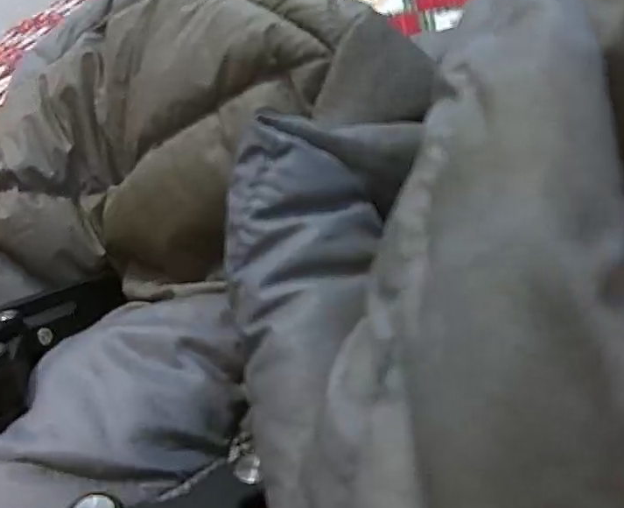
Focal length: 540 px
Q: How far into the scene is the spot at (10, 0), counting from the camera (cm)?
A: 191.8 cm
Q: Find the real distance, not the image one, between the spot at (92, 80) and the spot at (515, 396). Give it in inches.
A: 6.6 in
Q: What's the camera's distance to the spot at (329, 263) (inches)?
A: 3.7 in
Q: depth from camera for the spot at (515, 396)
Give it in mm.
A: 53 mm
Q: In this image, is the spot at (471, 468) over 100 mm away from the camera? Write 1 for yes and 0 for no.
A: 0
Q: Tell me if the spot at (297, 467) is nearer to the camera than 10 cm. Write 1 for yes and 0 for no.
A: 1
